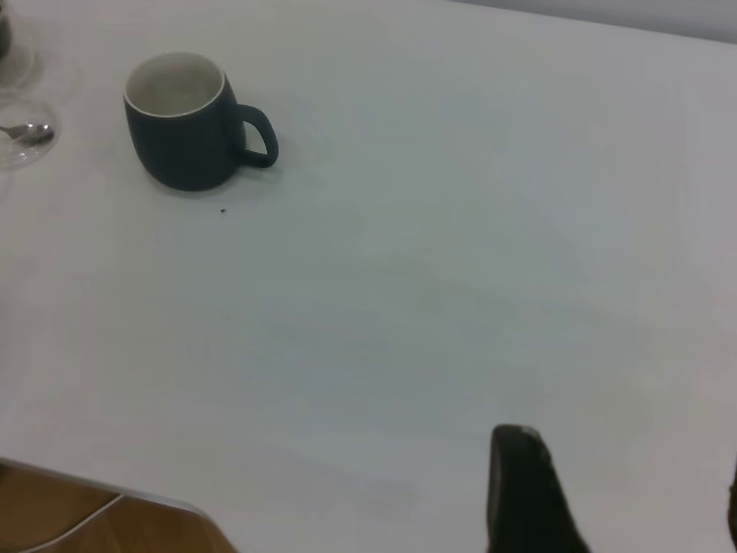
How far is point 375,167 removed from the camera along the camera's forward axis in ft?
1.990

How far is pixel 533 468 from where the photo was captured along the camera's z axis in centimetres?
10.7

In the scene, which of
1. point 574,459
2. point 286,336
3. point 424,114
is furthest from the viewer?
point 424,114

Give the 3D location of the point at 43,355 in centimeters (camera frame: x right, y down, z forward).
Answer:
(-23.6, 5.4, 52.2)

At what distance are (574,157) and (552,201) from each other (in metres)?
0.053

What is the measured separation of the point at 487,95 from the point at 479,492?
1.200ft

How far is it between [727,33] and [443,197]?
0.356m

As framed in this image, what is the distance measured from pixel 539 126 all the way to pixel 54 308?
43.2 centimetres

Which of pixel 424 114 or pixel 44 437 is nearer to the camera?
pixel 44 437

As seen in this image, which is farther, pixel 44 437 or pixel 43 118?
pixel 43 118

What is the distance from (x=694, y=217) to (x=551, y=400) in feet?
0.676

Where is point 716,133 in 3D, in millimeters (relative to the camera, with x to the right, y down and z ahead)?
(307, -130, 613)

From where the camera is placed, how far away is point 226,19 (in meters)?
0.715

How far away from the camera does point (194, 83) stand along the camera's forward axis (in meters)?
0.559

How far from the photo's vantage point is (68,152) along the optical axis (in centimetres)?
62.9

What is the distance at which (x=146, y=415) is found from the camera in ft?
1.621

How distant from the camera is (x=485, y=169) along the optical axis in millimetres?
601

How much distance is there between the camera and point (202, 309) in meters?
0.538

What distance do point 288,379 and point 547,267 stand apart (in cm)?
21.8

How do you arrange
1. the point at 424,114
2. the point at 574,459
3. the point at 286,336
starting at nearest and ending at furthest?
1. the point at 574,459
2. the point at 286,336
3. the point at 424,114

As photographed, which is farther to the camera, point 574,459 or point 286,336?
point 286,336

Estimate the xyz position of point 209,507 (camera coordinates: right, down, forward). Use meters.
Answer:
(-0.100, 0.146, 0.458)

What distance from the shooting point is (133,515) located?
460mm
